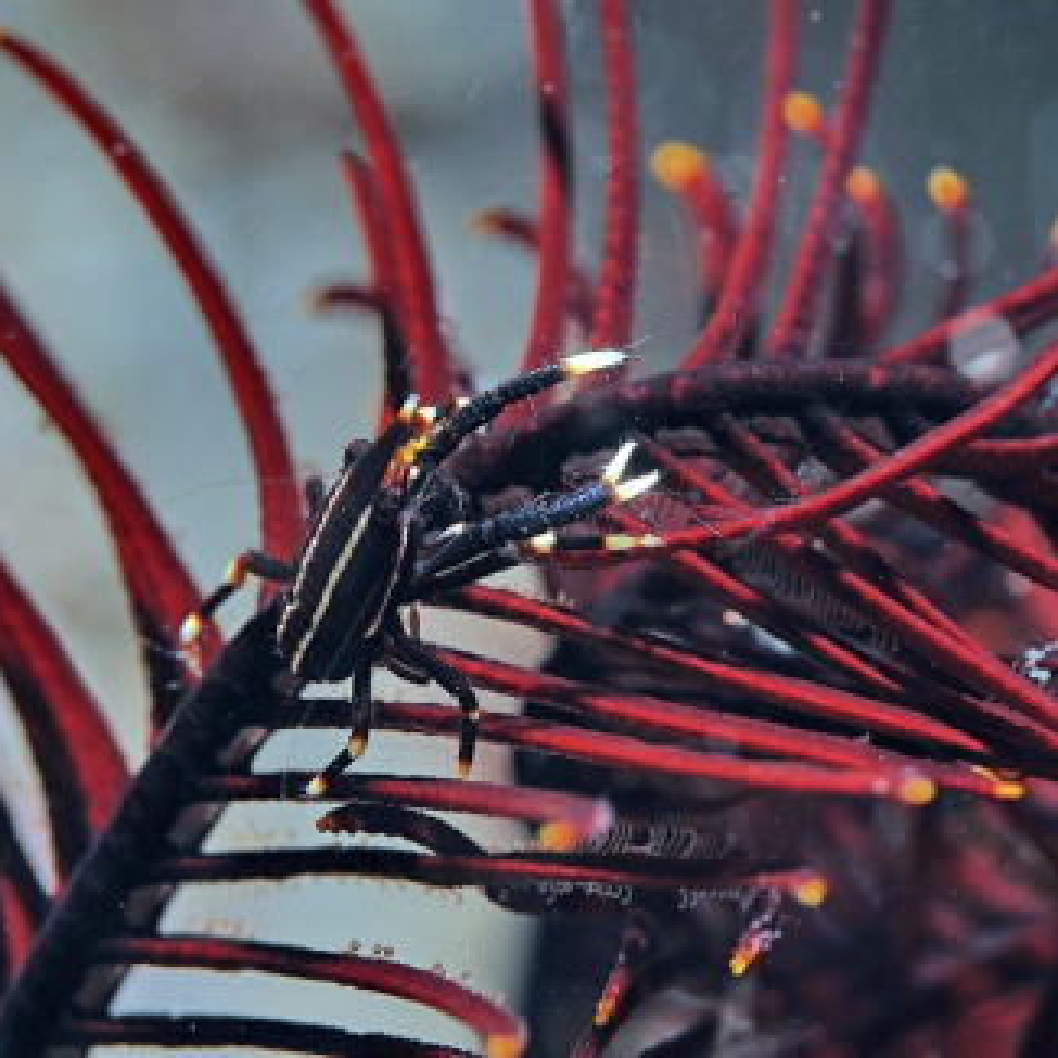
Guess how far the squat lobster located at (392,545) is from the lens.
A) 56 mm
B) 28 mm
A) 56 mm
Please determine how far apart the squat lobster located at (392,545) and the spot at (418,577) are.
2 mm
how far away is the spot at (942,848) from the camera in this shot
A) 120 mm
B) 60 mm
B) 60 mm
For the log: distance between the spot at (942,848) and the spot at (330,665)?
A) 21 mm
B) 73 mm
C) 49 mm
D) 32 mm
D) 32 mm
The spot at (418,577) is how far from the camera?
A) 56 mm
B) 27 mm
A) 56 mm
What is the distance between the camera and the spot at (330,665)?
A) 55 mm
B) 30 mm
A) 55 mm
